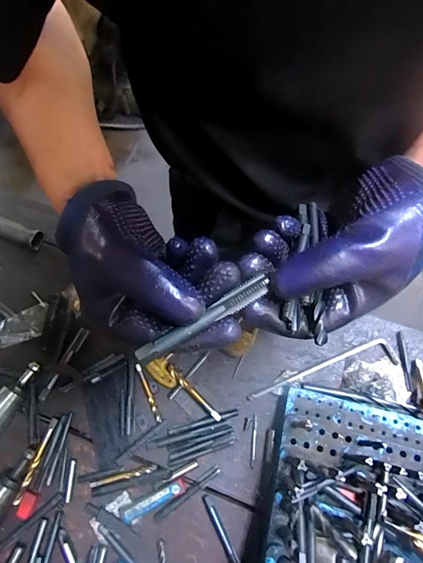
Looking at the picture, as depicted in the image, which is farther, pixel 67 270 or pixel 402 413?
pixel 67 270

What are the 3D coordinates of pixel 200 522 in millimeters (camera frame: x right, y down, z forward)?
(-11, 239, 343)

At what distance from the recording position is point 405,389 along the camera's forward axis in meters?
0.379

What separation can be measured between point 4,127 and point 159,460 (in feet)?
5.815

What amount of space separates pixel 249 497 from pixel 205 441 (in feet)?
0.222

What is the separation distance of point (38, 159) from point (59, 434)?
11.21 inches

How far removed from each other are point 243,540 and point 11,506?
9.10 inches

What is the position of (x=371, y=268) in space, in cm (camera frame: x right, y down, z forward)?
(9.4, -0.7, 20.4)

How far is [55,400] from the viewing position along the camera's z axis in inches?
15.34

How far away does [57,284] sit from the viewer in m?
0.448

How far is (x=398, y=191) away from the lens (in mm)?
208

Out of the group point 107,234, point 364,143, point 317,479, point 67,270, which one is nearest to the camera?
point 107,234

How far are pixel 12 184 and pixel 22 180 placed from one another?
4.3 centimetres

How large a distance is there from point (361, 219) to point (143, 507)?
0.332m

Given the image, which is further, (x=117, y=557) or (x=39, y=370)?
(x=39, y=370)

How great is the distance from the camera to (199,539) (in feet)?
1.108

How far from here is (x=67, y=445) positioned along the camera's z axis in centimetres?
37.3

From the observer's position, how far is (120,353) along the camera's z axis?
0.411 m

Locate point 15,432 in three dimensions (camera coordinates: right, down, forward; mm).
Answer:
(-219, 169, 387)

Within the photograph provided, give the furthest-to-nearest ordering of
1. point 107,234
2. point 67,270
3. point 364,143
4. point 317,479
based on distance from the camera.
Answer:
point 67,270 → point 317,479 → point 364,143 → point 107,234

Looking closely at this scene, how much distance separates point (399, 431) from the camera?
35.0cm

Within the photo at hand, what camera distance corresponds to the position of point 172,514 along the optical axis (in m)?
0.345
